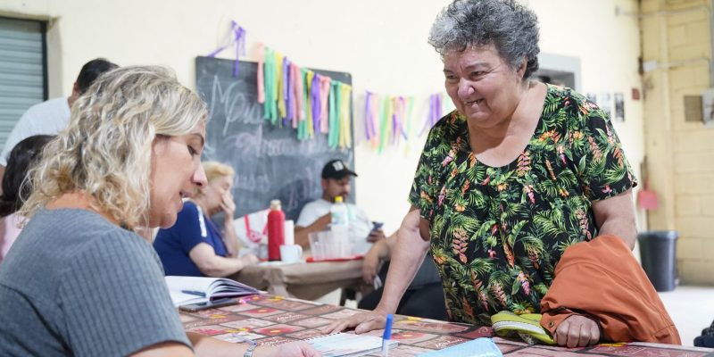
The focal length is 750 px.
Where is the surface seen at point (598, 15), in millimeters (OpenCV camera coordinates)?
(2373, -1601, 7340)

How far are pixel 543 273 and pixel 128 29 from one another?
3166 millimetres

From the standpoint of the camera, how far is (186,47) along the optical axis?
4441mm

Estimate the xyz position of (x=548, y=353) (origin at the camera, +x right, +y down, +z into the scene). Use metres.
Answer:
(0.38, 0.34, 1.46)

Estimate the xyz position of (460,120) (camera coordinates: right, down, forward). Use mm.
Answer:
(282, -158, 2045)

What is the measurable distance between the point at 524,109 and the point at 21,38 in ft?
10.2

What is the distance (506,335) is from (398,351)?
0.85 ft

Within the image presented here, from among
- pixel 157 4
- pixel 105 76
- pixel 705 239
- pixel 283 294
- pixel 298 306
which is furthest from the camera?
pixel 705 239

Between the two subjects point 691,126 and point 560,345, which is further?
point 691,126

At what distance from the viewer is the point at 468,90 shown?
6.09ft

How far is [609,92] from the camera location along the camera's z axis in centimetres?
748

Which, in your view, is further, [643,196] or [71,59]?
[643,196]

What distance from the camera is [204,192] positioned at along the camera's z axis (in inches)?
158

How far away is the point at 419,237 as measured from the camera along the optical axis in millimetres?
2062

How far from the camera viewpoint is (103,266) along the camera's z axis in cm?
97

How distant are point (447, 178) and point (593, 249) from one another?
464 mm

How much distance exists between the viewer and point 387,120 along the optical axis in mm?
5480

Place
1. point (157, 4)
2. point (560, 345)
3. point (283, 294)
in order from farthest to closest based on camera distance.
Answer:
point (157, 4), point (283, 294), point (560, 345)

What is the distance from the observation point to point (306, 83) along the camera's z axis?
4973 mm

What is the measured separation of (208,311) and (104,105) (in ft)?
3.69

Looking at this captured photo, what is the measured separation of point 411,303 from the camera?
10.6ft

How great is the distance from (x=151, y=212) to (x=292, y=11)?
13.2ft

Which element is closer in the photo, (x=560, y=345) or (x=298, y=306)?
(x=560, y=345)
